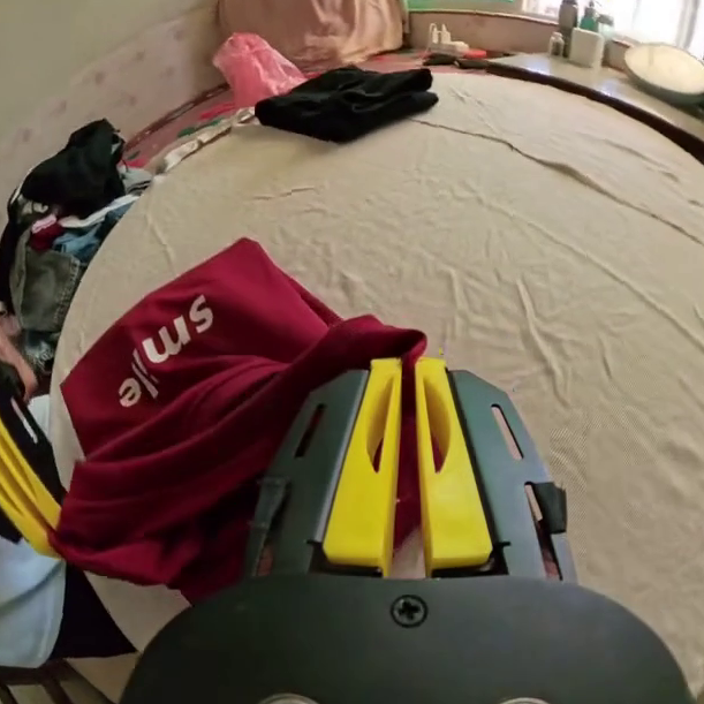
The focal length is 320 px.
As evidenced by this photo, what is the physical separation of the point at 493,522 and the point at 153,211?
0.667 metres

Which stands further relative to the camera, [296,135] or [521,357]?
[296,135]

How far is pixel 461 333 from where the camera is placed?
0.247m

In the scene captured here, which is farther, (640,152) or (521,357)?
(640,152)

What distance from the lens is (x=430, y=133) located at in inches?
17.55

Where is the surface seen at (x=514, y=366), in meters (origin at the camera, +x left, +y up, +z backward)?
(-0.122, -0.011, -0.221)

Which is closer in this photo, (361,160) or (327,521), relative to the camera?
(327,521)

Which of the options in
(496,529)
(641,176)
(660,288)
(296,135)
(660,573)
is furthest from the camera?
(296,135)

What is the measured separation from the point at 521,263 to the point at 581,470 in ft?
0.639

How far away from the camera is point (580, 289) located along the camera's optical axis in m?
0.244

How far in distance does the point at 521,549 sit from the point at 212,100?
2171mm

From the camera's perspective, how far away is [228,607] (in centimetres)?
4.4

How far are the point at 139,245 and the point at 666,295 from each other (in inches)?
27.61

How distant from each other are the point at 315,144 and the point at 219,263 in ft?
1.086

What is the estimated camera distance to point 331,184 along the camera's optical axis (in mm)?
403

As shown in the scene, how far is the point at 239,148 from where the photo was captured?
0.562 m

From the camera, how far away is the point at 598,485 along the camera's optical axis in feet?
0.532

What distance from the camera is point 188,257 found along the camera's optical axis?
389mm

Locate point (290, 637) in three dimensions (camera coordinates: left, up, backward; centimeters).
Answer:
(1.2, -4.6, -4.0)

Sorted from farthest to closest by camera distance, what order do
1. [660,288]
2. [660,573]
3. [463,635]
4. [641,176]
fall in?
[641,176], [660,288], [660,573], [463,635]

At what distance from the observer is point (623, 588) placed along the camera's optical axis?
0.122 meters

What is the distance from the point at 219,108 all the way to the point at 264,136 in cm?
108.7

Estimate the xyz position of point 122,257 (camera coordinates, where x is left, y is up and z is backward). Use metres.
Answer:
(0.379, 0.153, -0.450)
